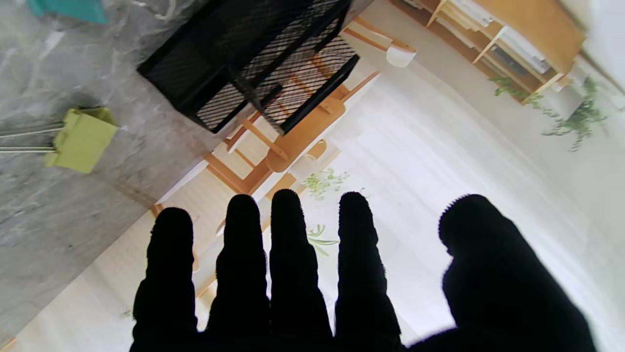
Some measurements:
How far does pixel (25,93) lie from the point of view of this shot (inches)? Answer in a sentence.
Pixel (25,93) sits about 6 in away.
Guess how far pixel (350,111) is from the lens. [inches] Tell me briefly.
19 in or so.
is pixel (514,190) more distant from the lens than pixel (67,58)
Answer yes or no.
yes
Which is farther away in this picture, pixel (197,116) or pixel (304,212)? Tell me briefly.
Pixel (304,212).
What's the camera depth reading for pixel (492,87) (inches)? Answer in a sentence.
I'd say 19 in.
